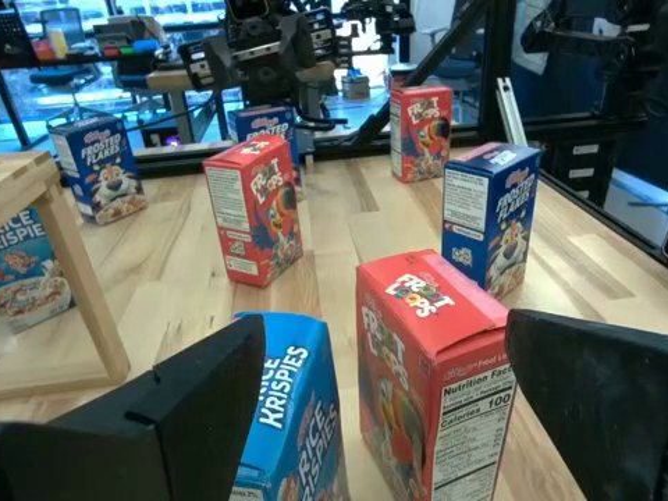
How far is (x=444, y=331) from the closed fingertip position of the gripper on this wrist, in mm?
71

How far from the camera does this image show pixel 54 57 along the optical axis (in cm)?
325.3

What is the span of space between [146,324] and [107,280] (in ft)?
0.345

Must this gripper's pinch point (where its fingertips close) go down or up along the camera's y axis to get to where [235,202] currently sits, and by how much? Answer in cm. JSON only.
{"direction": "up", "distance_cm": 6.2}

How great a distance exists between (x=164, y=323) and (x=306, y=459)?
280 millimetres

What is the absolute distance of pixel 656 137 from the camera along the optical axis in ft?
8.827

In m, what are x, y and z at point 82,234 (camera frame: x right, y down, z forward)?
(-0.321, -0.020, 0.578)

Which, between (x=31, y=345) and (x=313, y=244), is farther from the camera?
(x=313, y=244)

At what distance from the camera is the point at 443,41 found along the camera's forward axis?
71.3 cm

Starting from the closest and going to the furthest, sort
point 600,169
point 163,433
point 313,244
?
point 163,433, point 313,244, point 600,169

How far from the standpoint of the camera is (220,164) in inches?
15.33

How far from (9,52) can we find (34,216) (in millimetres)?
3786

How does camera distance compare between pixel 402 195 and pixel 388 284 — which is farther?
pixel 402 195

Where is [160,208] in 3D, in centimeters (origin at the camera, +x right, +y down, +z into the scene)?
(-24.4, -6.0, 63.9)

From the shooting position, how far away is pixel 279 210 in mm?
432

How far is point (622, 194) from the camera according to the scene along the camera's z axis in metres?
2.730

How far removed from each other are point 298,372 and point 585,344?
0.104 meters

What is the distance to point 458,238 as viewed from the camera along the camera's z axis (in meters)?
0.365

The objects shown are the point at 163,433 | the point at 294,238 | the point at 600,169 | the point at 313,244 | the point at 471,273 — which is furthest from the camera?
the point at 600,169

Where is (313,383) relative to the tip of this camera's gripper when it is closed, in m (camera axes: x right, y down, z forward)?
(-0.020, 0.030, 0.058)

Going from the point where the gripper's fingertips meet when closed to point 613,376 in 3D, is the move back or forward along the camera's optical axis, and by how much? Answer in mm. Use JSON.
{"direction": "back", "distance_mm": 41}

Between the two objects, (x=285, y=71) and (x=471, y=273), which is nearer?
(x=471, y=273)

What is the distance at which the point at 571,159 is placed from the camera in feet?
2.682

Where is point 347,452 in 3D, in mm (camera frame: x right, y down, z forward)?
(8, 123, 272)

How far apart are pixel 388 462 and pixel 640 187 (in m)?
3.222

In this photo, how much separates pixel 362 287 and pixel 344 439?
0.390 ft

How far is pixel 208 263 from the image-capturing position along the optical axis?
1.607 feet
